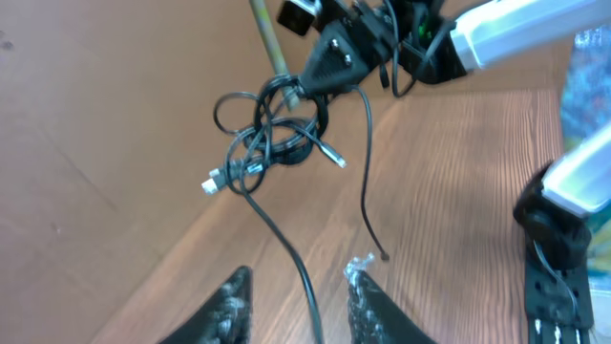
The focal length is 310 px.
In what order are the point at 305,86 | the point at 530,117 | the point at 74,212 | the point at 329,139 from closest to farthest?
the point at 305,86 → the point at 74,212 → the point at 530,117 → the point at 329,139

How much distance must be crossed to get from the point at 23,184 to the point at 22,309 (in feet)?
0.716

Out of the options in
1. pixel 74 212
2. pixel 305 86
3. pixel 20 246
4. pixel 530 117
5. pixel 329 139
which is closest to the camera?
pixel 305 86

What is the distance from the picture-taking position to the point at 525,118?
74.0 centimetres

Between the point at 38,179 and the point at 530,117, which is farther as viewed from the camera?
the point at 530,117

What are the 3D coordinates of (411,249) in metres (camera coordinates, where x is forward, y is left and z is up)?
(0.564, -0.192, -0.141)

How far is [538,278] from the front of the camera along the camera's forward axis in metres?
0.433

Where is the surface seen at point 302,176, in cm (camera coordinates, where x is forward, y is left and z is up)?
(83.6, 1.2, -1.1)

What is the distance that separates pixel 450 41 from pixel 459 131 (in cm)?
51.8

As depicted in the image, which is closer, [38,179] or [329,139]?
[38,179]

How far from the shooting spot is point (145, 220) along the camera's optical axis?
0.719 meters

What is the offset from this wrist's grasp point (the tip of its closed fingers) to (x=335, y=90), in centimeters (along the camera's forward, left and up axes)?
(23.0, -3.1, 12.0)

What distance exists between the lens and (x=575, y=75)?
764 millimetres

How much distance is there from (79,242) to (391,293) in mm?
600

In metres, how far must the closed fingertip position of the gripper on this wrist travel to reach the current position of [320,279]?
0.510

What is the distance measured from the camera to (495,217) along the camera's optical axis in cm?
56.4

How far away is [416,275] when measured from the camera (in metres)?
0.525

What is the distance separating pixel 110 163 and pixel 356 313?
2.313 feet

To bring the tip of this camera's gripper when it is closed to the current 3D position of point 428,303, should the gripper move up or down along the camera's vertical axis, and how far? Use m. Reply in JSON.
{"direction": "down", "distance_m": 0.172}

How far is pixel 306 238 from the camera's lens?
663 millimetres

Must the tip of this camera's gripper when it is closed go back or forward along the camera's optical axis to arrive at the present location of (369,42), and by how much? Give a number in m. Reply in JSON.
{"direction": "forward", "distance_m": 0.219}

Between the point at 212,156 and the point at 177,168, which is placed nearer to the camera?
the point at 177,168

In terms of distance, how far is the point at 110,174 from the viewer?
2.120ft

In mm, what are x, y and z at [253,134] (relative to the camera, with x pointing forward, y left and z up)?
(325, 55, 40)

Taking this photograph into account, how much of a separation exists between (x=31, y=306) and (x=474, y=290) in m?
0.758

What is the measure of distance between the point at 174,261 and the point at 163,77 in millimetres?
434

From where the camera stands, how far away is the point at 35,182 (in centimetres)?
54.3
